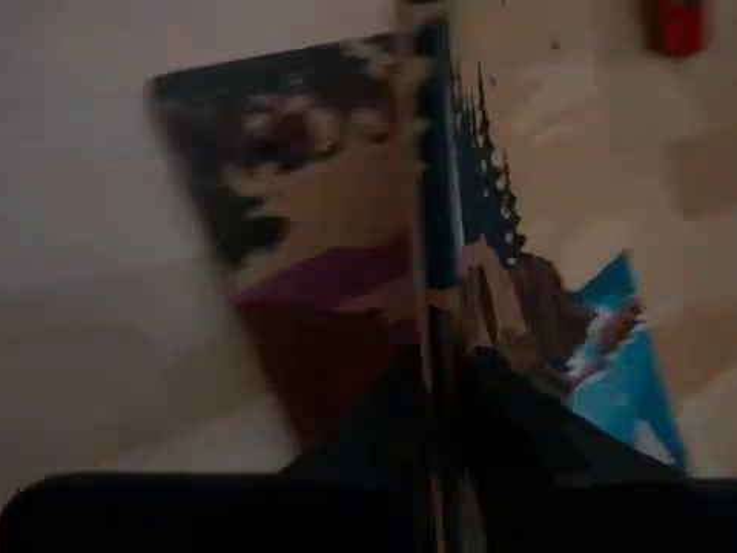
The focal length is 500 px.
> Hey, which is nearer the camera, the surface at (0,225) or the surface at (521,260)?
Looks like the surface at (0,225).
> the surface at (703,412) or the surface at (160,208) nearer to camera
It's the surface at (160,208).
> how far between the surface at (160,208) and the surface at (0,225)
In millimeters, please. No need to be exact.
Approximately 33 millimetres.
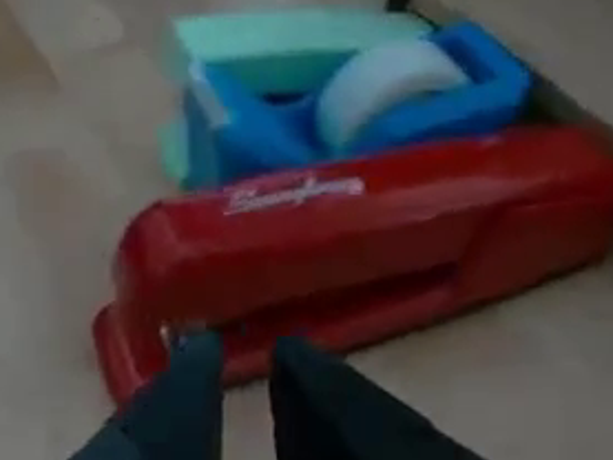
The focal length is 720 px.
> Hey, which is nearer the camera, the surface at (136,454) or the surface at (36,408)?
Looks like the surface at (136,454).
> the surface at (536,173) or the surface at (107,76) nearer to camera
It's the surface at (536,173).
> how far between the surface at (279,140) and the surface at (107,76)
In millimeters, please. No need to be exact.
Approximately 131 millimetres.
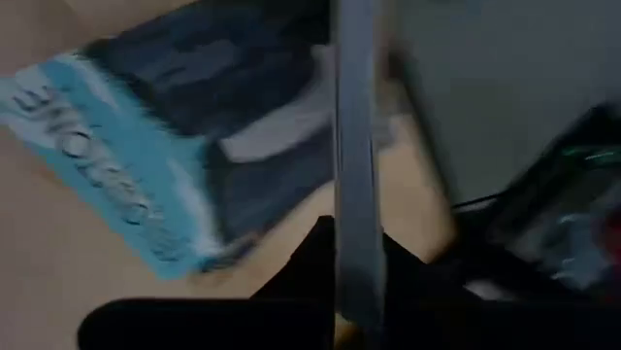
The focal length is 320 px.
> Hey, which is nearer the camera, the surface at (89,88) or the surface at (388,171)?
Looks like the surface at (89,88).
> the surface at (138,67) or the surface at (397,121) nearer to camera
It's the surface at (138,67).
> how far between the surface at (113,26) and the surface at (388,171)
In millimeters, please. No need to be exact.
Approximately 231 millimetres.
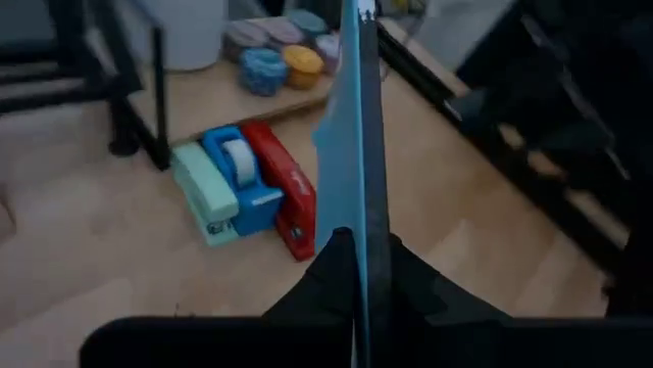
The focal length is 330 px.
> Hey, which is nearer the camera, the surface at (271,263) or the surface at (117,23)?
Looks like the surface at (117,23).
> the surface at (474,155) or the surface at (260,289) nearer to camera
It's the surface at (260,289).
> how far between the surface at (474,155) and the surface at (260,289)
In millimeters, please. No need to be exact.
Approximately 500 millimetres.
